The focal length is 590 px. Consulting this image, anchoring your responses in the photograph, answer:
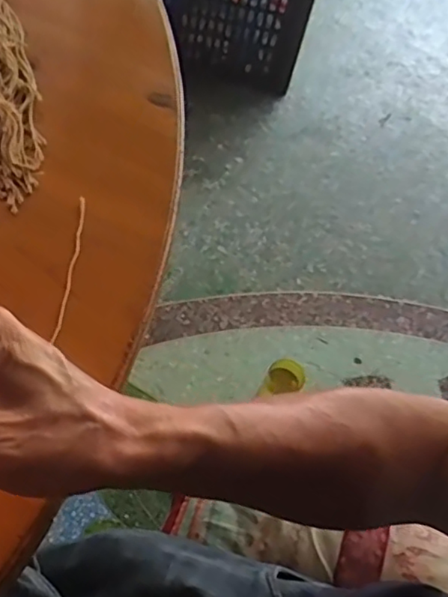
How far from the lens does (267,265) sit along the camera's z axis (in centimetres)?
140.1

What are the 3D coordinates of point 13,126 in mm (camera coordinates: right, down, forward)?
(-165, -132, 455)

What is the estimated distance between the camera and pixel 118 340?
39.5 centimetres

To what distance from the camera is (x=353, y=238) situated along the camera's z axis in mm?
1483

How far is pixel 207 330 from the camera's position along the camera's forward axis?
1285 millimetres

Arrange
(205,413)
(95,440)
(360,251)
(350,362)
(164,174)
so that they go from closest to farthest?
(95,440), (205,413), (164,174), (350,362), (360,251)

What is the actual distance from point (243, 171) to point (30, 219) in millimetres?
1115

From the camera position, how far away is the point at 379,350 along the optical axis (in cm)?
132.8

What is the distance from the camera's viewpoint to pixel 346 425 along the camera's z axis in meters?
0.342

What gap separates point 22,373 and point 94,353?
167 mm

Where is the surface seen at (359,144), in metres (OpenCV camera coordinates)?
(0.335, -0.385, 1.635)

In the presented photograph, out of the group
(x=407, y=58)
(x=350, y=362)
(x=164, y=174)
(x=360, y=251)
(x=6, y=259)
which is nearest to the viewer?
(x=6, y=259)

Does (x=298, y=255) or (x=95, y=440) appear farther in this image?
(x=298, y=255)

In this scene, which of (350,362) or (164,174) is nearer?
(164,174)

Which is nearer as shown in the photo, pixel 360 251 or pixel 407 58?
pixel 360 251

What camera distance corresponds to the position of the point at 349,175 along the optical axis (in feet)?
5.171

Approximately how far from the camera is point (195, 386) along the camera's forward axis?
45.87 inches

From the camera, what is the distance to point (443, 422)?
37.1cm

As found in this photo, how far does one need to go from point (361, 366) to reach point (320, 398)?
97.5 cm

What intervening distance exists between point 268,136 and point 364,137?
25.1 centimetres

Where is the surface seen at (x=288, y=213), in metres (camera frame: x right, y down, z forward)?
(0.148, -0.199, 1.501)

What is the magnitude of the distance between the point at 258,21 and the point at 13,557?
1434 mm

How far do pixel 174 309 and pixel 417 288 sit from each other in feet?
1.832
